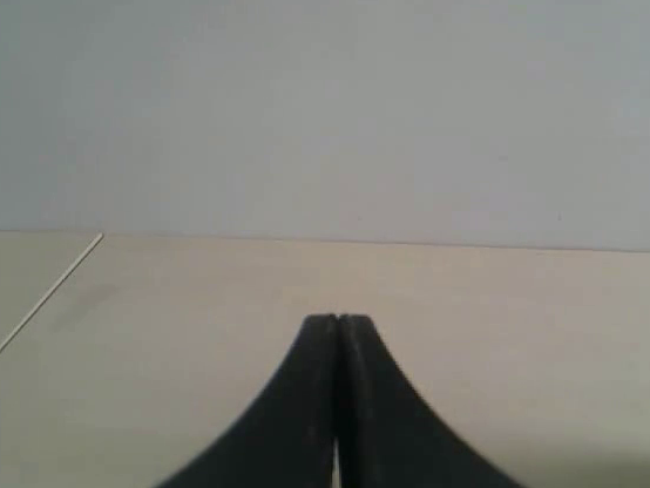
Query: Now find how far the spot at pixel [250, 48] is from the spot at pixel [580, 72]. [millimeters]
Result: The segment joining the spot at pixel [580, 72] and the spot at pixel [250, 48] has a length of 369mm.
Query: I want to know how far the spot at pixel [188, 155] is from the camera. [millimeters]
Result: The range from the camera to the spot at pixel [188, 155] is 725mm.
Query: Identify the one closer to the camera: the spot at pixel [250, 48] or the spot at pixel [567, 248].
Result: Between the spot at pixel [250, 48] and the spot at pixel [567, 248], the one more in the foreground is the spot at pixel [250, 48].
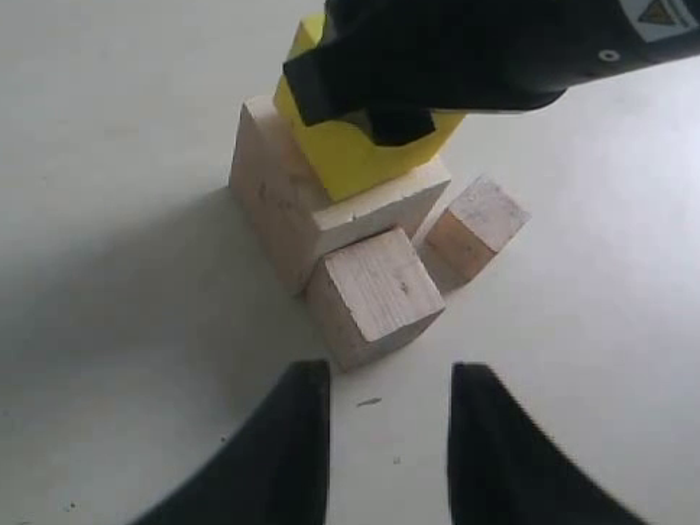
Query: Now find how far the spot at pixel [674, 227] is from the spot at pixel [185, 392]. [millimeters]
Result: The segment joining the spot at pixel [185, 392] and the spot at pixel [674, 227] has a length of 346mm.
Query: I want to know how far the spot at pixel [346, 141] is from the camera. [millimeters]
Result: The range from the camera to the spot at pixel [346, 141] is 304mm.
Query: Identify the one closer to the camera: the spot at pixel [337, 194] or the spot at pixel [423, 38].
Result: Between the spot at pixel [337, 194] and the spot at pixel [423, 38], the one more in the foreground is the spot at pixel [423, 38].
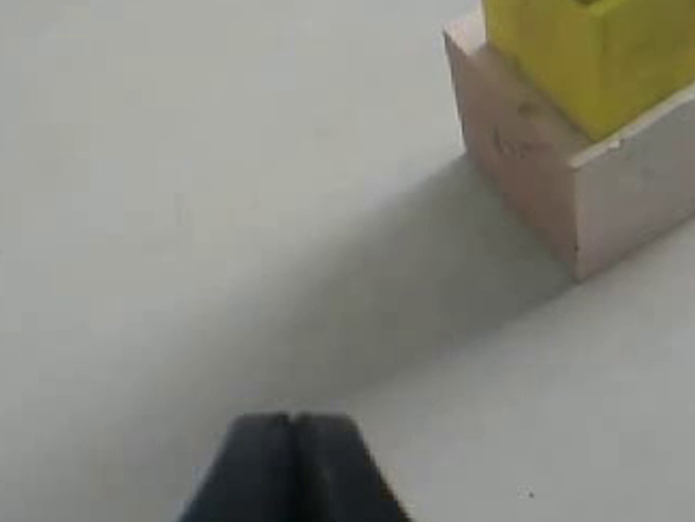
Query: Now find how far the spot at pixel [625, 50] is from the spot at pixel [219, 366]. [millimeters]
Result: The segment joining the spot at pixel [219, 366] and the spot at pixel [625, 50] has a length of 204mm.
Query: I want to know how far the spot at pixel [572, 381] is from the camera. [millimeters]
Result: The range from the camera to the spot at pixel [572, 381] is 394mm.
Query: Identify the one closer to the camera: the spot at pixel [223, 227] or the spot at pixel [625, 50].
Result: Between the spot at pixel [223, 227] and the spot at pixel [625, 50], the one more in the foreground is the spot at pixel [625, 50].
